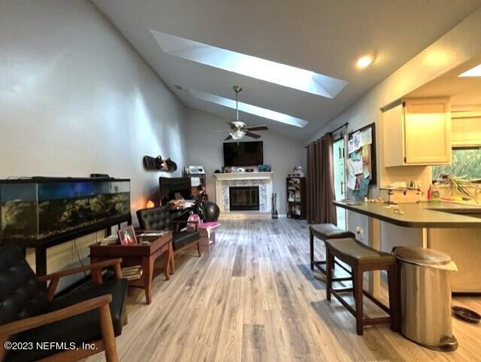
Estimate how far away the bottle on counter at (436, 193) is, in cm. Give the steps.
Opposite edges: (435, 184), (436, 200)
Real size: about 19.3 cm
Apparent size = sqrt((436 - 435)^2 + (200 - 184)^2) = 16 px
Focal length: about 220 px
Distance from the camera = focal length * real size / apparent size = 220 * 19.3 / 16 = 265.4 cm
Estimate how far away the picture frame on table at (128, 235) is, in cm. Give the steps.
Opposite edges: (127, 226), (132, 245)
Real size: about 21.1 cm
Apparent size = sqrt((132 - 127)^2 + (245 - 226)^2) = 20 px
Distance from the camera = focal length * real size / apparent size = 220 * 21.1 / 20 = 232.1 cm
